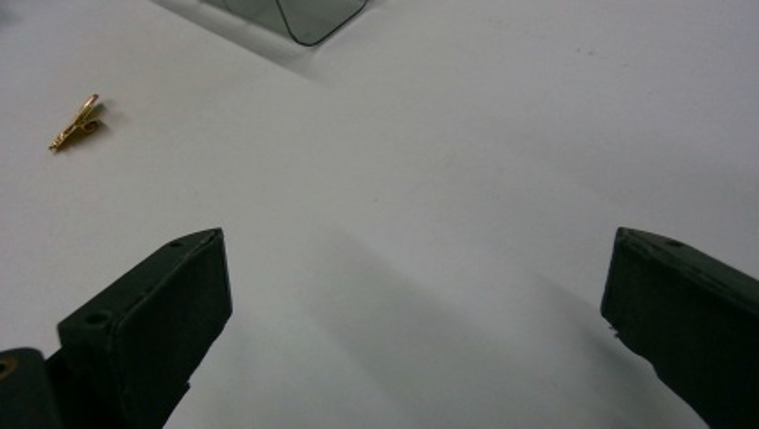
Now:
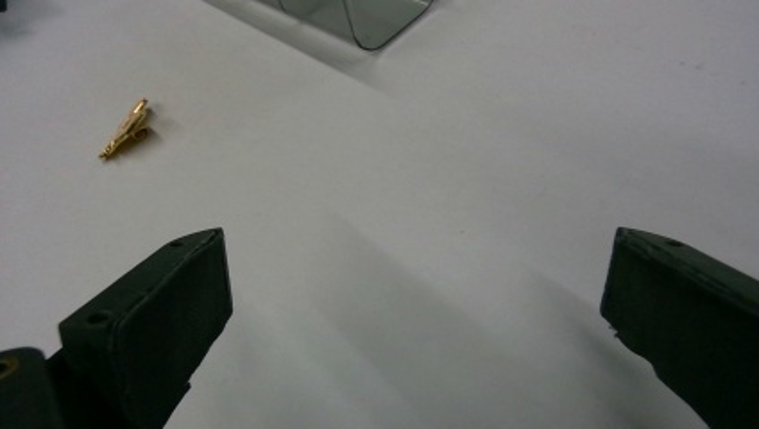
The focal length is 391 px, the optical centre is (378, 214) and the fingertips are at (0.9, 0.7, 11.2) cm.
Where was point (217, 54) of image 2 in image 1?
[168, 52]
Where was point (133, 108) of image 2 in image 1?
[84, 102]
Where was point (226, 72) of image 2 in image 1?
[175, 68]
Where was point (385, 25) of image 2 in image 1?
[322, 23]
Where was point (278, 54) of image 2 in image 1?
[225, 51]
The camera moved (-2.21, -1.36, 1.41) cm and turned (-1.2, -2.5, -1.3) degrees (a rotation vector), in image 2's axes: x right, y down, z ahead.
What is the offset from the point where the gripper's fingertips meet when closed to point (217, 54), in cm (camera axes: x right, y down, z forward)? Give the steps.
Match in image 1: (168, 52)
Lens distortion: small
Without the rotation = (168, 52) rotated by (1.2, 2.5, 1.3) degrees = (191, 42)
Disparity in x = 191 - 217 = -26 px
Pixels from centre = 191 - 378 = -187 px
Depth = (focal length * move right - pixels from centre * move ahead) / disparity = (391 * (-2.21) - (-187) * 1.41) / (-26) = (-864.11 - (-263.67)) / (-26) = -600.44 / (-26) = 23.1 cm
Right of the camera = (x - centre x) * depth / focal length = (217 - 378) * 23.1 / 391 = -9.5 cm
Down from the camera = (y - centre y) * depth / focal length = (54 - 214) * 23.1 / 391 = -9.5 cm
From the fingertips = (right, down, depth) - fingertips = (-9.5, -9.5, 23.1) - (0.9, 0.7, 11.2) = (-10.4, -10.2, 11.9) cm
Is that point where the fingertips would close? no
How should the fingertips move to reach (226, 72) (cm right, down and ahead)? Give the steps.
Match in image 1: (175, 68)
Lens distortion: small
Without the rotation = (175, 68) rotated by (1.2, 2.5, 1.3) degrees = (198, 57)
Disparity in x = 198 - 226 = -28 px
Pixels from centre = 198 - 378 = -180 px
Depth = (focal length * move right - pixels from centre * move ahead) / disparity = (391 * (-2.21) - (-180) * 1.41) / (-28) = (-864.11 - (-253.8)) / (-28) = -610.31 / (-28) = 21.8 cm
Right of the camera ≈ -8.6 cm
Down from the camera ≈ -8.0 cm
From the fingertips = (right, down, depth) - fingertips = (-8.6, -8.0, 21.8) - (0.9, 0.7, 11.2) = (-9.5, -8.7, 10.6) cm
Is that point where the fingertips would close? no
